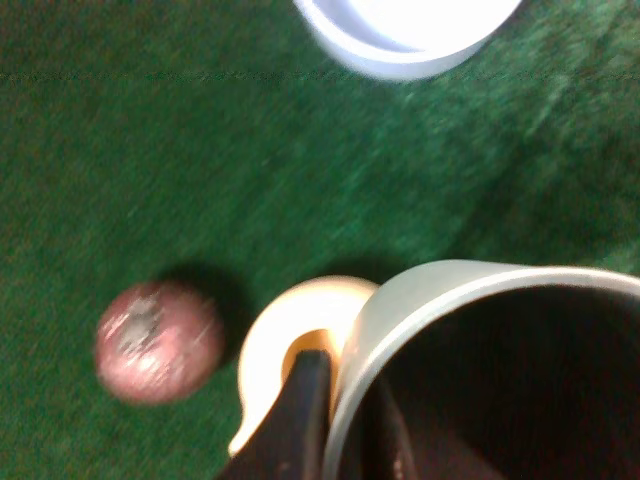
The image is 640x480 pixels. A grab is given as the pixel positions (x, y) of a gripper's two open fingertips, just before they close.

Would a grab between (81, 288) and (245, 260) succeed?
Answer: No

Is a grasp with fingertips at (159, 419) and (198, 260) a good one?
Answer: Yes

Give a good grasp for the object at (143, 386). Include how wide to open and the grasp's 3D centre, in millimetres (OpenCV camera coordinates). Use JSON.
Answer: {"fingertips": [[131, 265], [209, 407]], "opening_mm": 80, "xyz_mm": [-70, 54, 302]}

